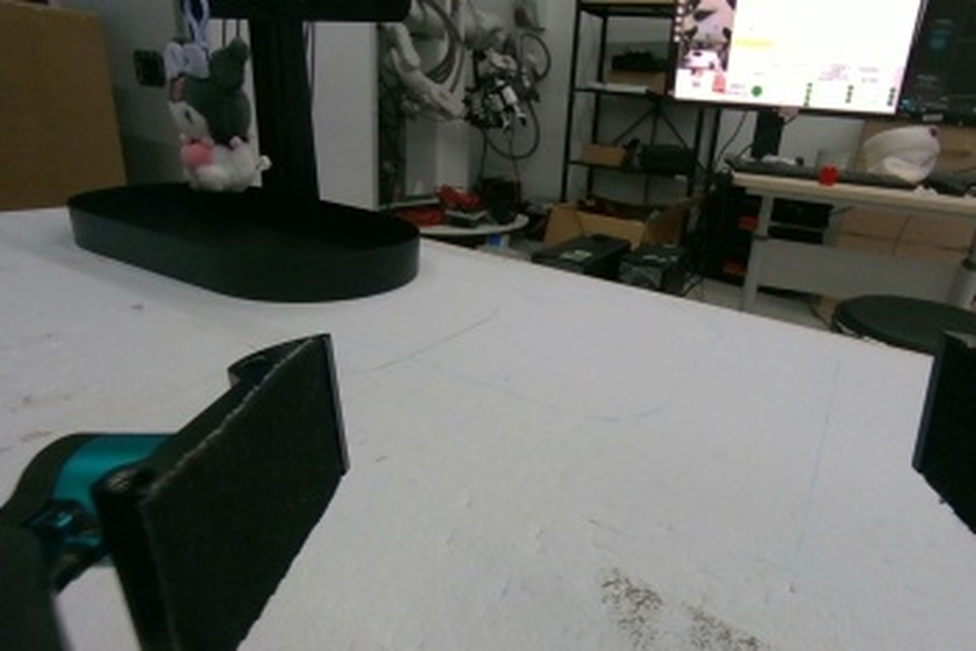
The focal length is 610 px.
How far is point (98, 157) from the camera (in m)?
1.819
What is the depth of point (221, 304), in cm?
36.3
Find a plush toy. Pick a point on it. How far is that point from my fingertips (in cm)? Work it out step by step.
Where the fingertips would meet: at (612, 368), depth ≈ 11.2 cm
Plush toy: at (223, 159), depth ≈ 50.4 cm
Forward = object depth − fingertip depth = 50.4 − 11.2 = 39.2 cm
Right of the fingertips ≈ -29.5 cm
Down from the fingertips ≈ -15.1 cm
Distance = √(forward² + right² + down²) = √(39.2² + (-29.5)² + (-15.1)²) = 51.3 cm
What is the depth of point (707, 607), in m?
0.173
